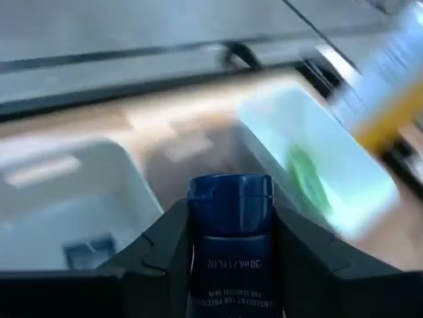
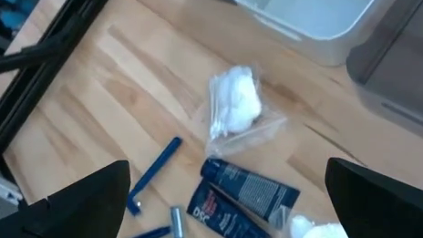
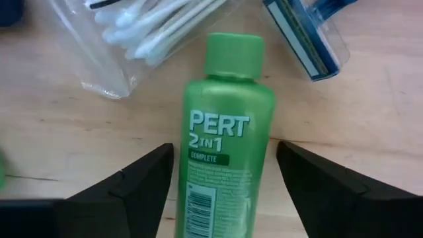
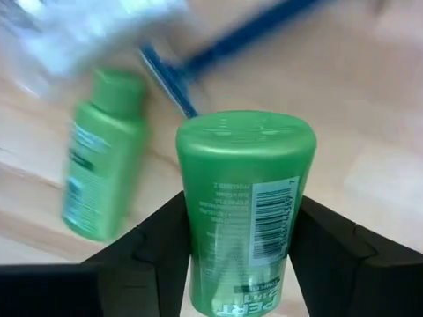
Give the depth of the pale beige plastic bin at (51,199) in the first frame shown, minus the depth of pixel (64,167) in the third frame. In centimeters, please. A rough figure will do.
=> 18 centimeters
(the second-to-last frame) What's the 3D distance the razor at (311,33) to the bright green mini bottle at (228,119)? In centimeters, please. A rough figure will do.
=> about 4 centimeters
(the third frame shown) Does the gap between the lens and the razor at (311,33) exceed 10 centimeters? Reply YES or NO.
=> NO
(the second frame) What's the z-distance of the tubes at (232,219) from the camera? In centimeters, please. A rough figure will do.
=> about 31 centimeters
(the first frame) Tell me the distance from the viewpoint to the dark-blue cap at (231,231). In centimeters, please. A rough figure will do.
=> about 8 centimeters
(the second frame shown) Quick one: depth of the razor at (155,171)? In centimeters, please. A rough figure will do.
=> about 38 centimeters
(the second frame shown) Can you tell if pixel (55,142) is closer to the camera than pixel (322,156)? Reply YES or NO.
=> NO
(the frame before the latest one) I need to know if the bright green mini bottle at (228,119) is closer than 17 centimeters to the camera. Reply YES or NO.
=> YES
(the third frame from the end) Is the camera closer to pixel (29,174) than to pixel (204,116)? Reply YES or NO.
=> NO
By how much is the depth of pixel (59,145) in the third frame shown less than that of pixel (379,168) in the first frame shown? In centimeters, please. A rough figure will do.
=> 27 centimeters
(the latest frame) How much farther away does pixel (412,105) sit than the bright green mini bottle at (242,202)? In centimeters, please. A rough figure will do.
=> about 5 centimeters
